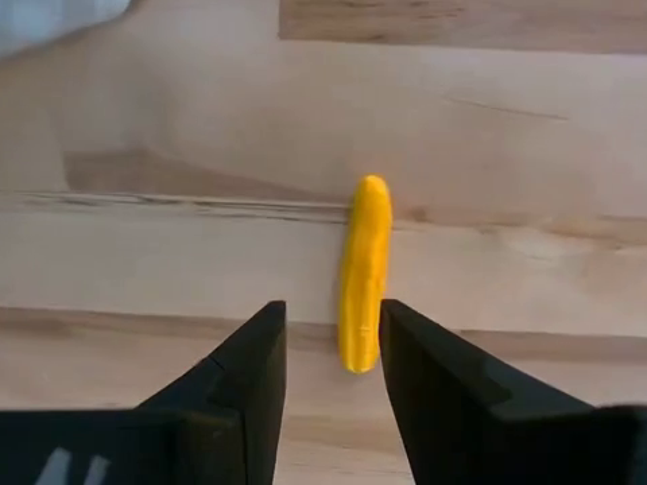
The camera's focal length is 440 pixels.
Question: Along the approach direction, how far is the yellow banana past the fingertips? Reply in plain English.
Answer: It's 1.0 inches.

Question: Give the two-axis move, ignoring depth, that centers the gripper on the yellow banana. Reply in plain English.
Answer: About 0.4 inches right and 0.2 inches up.

